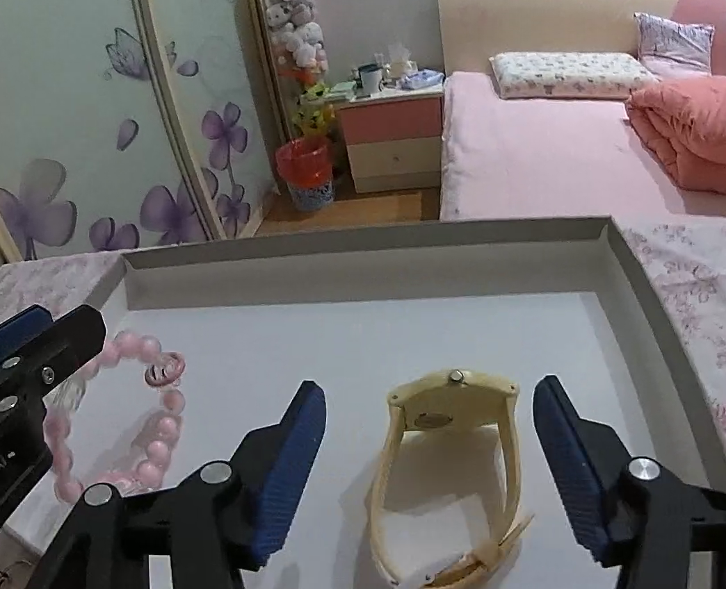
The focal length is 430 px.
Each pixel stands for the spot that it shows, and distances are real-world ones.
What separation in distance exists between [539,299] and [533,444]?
0.292 feet

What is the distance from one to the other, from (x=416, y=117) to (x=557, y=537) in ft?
5.81

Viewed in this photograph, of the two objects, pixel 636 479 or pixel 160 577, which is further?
pixel 160 577

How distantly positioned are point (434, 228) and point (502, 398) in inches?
4.69

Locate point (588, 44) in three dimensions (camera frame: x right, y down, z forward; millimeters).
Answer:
(982, -1142, 1506)

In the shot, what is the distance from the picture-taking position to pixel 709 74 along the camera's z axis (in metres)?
1.29

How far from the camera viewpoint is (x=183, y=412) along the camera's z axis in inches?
8.09

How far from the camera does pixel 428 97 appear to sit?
63.51 inches

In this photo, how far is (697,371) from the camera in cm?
12.3

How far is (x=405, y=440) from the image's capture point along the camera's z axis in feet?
0.56

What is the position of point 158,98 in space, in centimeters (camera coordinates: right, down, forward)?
(-73.3, -65.7, 125.7)

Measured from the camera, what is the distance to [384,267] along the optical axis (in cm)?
24.5

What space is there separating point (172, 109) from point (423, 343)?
57.17 inches

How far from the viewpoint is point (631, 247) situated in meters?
0.19

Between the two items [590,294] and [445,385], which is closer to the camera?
[445,385]

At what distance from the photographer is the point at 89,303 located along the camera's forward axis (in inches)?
9.71

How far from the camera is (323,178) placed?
1868 millimetres

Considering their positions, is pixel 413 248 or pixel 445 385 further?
pixel 413 248

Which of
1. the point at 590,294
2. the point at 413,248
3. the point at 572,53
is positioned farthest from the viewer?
the point at 572,53

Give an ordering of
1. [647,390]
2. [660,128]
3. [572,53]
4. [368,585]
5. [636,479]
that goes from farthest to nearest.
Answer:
1. [572,53]
2. [660,128]
3. [647,390]
4. [368,585]
5. [636,479]

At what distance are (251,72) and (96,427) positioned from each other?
2.00 m

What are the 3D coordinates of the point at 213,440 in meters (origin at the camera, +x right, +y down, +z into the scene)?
(-0.073, 0.069, 0.189)

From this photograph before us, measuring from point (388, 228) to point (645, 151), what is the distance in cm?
112.8
